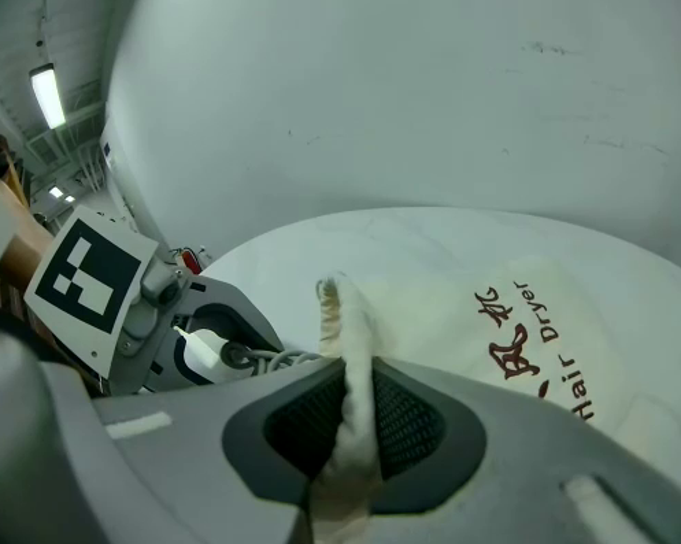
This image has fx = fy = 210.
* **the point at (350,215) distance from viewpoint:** 467 mm
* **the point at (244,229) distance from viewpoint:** 906 mm
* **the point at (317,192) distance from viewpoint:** 561 mm
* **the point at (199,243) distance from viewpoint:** 1378 mm
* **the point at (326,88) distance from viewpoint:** 359 mm
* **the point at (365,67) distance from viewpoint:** 296 mm
